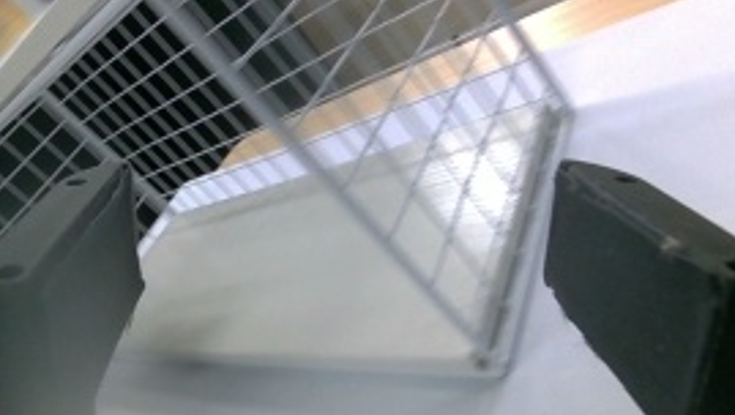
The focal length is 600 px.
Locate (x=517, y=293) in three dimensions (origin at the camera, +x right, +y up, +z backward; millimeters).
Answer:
(59, -34, -250)

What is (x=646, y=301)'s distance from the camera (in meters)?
0.080

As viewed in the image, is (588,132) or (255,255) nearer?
(588,132)

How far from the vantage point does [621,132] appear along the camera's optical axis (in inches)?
11.28

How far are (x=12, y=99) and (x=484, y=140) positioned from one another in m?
0.227

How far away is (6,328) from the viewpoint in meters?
0.063

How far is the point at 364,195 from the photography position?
0.361m

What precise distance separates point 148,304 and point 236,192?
0.118 metres

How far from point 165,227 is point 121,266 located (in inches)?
19.79

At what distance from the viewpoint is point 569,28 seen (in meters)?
0.426

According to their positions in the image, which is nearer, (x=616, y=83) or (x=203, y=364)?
(x=616, y=83)

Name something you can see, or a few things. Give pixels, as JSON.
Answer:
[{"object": "white wire rack", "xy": [356, 148]}]

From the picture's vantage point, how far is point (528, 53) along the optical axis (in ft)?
0.984

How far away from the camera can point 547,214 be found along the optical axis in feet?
0.902

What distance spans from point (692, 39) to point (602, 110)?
54 mm

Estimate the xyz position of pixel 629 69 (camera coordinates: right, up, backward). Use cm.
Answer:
(13.2, 7.1, -31.5)

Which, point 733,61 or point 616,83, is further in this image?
point 616,83

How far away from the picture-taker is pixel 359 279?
0.304 metres
